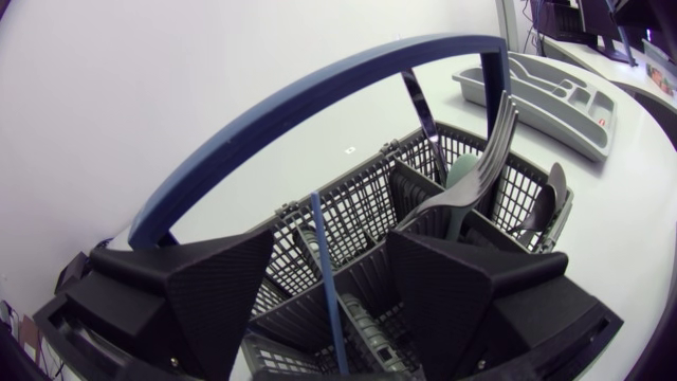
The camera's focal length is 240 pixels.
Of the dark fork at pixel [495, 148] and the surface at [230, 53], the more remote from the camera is the surface at [230, 53].
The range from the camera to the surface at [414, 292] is 7.4 cm.
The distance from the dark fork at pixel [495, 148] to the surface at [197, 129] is 63.0 cm.
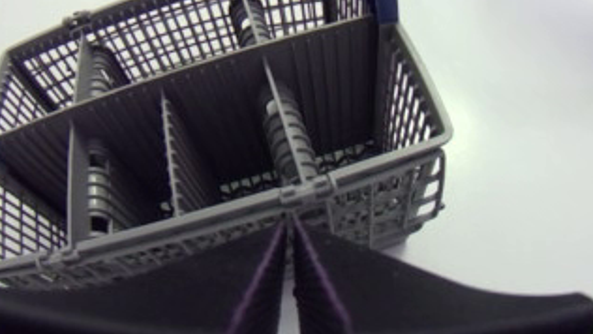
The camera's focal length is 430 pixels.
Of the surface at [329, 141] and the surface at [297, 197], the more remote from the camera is the surface at [329, 141].
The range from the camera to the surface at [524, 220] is 24.7 cm.
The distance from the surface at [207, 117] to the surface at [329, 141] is 7.7 cm.
